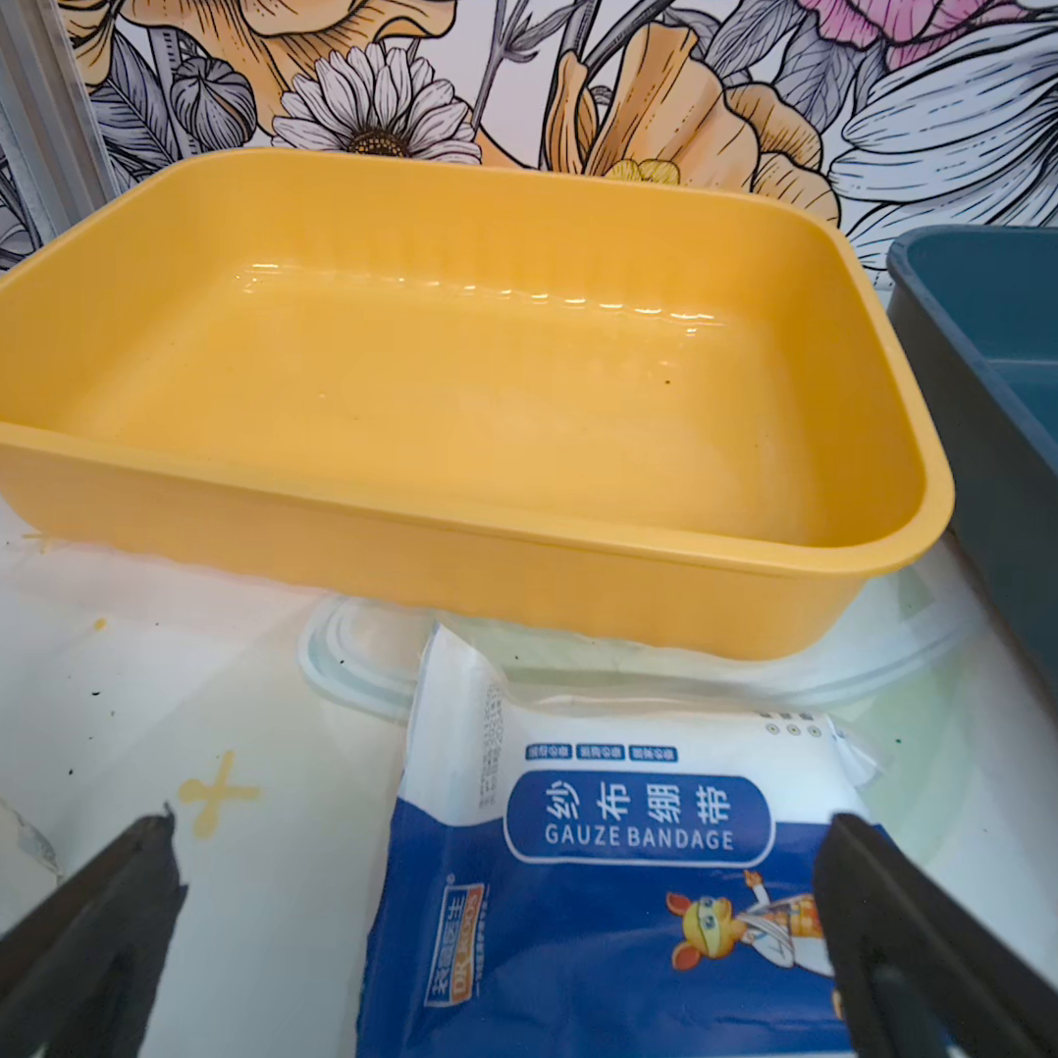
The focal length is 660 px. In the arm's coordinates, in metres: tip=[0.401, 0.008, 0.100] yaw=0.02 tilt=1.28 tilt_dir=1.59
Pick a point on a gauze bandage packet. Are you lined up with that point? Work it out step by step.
Gauze bandage packet: at (604, 889)
Spot straight below the gripper: (496, 979)
Offset right in the picture ≈ 0.024 m
Offset up in the picture ≈ 0.016 m
Picture right, in the arm's axes = (cos(yaw), sin(yaw)) = (cos(0.02), sin(0.02)) = (1.000, 0.020)
Picture up, in the arm's axes = (-sin(yaw), cos(yaw)) = (-0.020, 1.000)
Move = offset right × picture right + offset up × picture up = 0.024 × (1.000, 0.020) + 0.016 × (-0.020, 1.000) = (0.024, 0.016) m
Goal = tip + move = (0.401, 0.008) + (0.024, 0.016) = (0.425, 0.024) m
Distance to move = √(0.024² + 0.016²) = 0.029 m
Lined up (within 0.02 m)? 0.029 ≥ 0.02, so no
